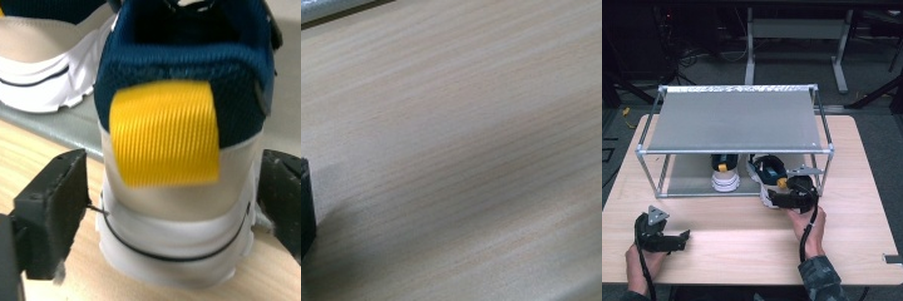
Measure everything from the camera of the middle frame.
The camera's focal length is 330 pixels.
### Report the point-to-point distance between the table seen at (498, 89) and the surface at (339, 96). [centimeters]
6cm.

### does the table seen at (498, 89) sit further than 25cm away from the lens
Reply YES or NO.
NO.

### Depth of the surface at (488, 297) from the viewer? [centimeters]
9cm.

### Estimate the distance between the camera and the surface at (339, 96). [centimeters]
12cm.

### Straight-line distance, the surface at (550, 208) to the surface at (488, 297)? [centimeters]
3cm.

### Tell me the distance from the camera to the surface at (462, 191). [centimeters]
10cm.

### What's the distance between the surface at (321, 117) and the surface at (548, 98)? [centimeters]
8cm.

